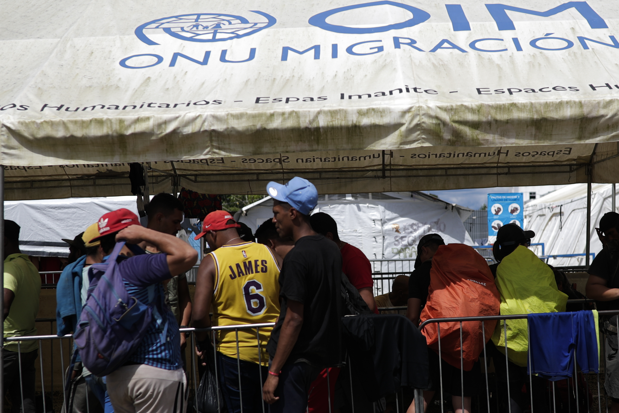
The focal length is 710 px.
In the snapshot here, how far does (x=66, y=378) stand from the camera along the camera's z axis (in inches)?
209

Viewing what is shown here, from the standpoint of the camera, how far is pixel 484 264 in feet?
16.7

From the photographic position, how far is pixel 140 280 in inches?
156

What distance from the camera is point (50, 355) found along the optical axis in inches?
304

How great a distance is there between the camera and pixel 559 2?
645 centimetres

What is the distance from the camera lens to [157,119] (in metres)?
4.92

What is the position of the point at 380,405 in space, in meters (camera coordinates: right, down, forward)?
(0.52, 1.47, 5.17)

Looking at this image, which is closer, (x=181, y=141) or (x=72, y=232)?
(x=181, y=141)

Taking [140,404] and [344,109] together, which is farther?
[344,109]

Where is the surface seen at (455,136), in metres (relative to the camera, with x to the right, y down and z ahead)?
(0.99, -0.47, 4.78)

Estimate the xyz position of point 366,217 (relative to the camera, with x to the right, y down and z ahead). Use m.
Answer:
(1.84, 0.34, 22.54)

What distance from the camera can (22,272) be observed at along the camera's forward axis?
540 cm

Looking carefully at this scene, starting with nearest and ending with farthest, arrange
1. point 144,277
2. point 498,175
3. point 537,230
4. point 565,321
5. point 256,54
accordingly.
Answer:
point 144,277 < point 565,321 < point 256,54 < point 498,175 < point 537,230

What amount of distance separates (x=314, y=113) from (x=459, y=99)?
1.00m

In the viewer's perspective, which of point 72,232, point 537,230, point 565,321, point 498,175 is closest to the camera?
point 565,321

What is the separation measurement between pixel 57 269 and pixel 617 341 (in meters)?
10.8

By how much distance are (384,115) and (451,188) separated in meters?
4.47

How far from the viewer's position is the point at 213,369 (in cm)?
495

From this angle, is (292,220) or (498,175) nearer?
(292,220)

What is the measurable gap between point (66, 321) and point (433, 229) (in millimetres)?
18096

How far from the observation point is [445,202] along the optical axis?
22.0 meters

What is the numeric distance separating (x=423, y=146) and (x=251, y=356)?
1.79 meters

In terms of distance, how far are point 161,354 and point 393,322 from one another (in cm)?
150
